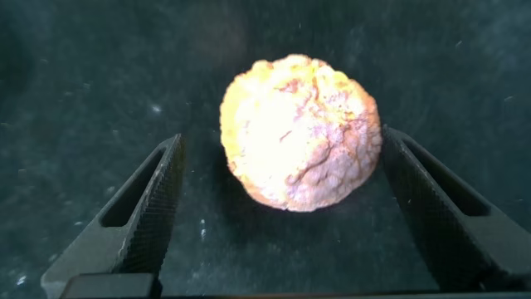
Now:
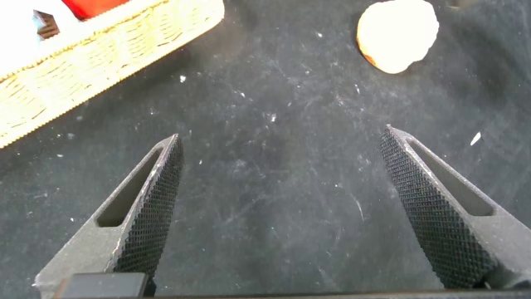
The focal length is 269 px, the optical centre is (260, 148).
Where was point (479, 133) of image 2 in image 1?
out of view
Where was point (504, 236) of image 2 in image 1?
on the gripper
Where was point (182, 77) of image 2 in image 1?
out of view
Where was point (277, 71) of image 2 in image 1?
[55, 191]
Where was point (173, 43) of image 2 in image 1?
out of view
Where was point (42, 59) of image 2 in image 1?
out of view
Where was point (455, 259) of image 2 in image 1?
on the gripper
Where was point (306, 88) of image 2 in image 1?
hidden
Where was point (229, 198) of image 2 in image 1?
out of view
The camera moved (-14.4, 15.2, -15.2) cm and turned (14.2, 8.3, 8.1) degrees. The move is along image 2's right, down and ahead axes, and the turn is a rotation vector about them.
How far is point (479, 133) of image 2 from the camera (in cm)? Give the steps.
Same point in image 1: out of view, so can't triangulate
Depth by eye ≈ 29.9 cm
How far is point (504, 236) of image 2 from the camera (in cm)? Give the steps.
Same point in image 1: it moves with the camera, so can't triangulate
Depth by eye ≈ 6.9 cm
